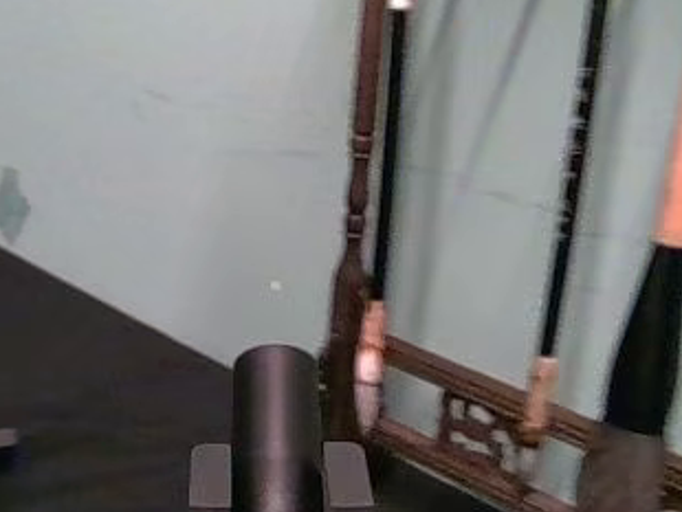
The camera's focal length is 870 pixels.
Of the point at x=476, y=159 and the point at x=23, y=23, the one farther from the camera is the point at x=23, y=23.
Of the point at x=331, y=148 and the point at x=674, y=62, the more distant from the viewpoint is the point at x=331, y=148.
From the look of it, the point at x=645, y=508 is 345 mm from the camera.
The distance of the point at x=331, y=148 from the point at x=674, y=62 is about 198 mm.
For the point at x=432, y=223 versus the point at x=159, y=14, closer to the camera is the point at x=432, y=223.
The direct distance between the point at x=23, y=23 and the point at x=432, y=223 works out to 415 mm.
The real-world distance between the point at x=476, y=159 and the point at x=159, y=14 is approximately 258 mm.
